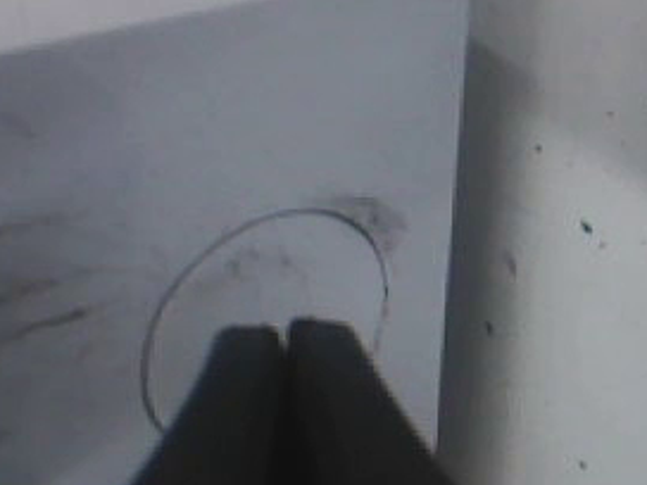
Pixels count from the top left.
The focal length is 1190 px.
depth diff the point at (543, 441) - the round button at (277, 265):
1.6 inches
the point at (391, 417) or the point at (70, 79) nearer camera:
The point at (391, 417)
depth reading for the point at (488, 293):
7.5 inches
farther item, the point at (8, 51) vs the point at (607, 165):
The point at (607, 165)
